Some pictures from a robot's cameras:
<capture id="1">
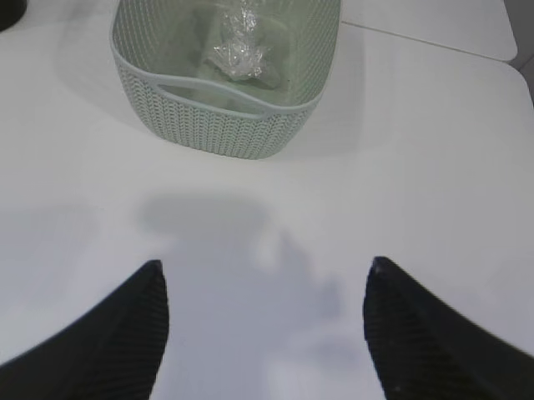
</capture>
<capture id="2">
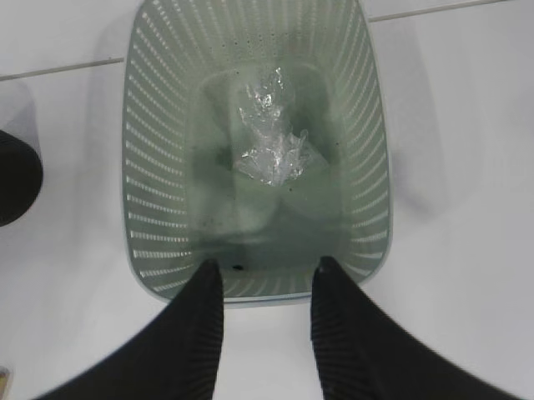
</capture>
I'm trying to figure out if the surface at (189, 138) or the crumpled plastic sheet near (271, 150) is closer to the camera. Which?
the crumpled plastic sheet near (271, 150)
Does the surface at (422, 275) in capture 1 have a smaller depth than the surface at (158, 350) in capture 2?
no
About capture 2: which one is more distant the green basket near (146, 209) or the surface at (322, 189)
the surface at (322, 189)
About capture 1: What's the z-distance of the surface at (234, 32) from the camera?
0.35 m
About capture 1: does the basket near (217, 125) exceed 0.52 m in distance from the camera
no
